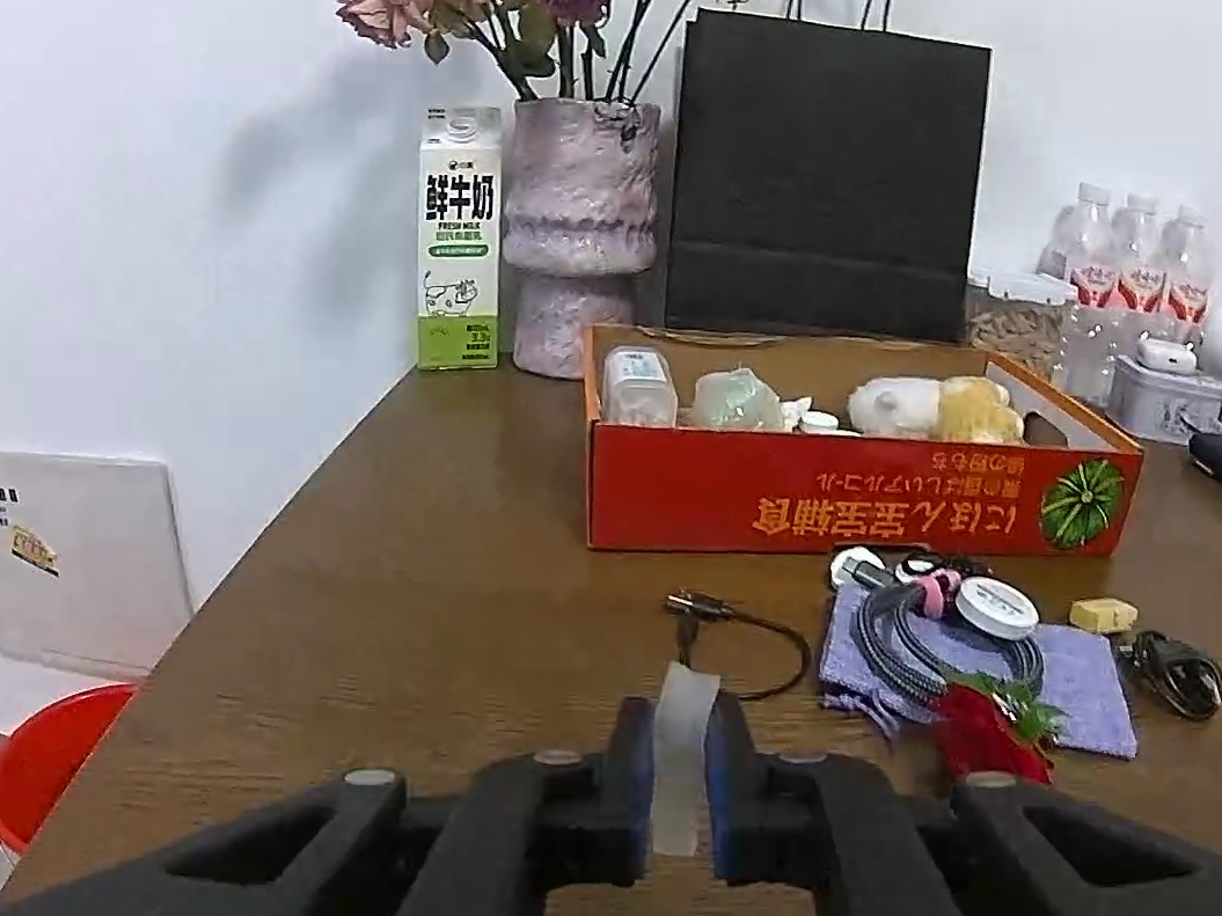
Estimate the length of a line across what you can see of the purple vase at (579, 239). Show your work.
Actual span ≈ 12.6 cm
Opposite edges: (504, 237), (655, 241)
Span in pixels = √((655 − 504)² + (241 − 237)²) = 151 px
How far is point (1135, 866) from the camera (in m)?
0.074
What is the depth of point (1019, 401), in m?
0.617
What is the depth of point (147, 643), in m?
0.978
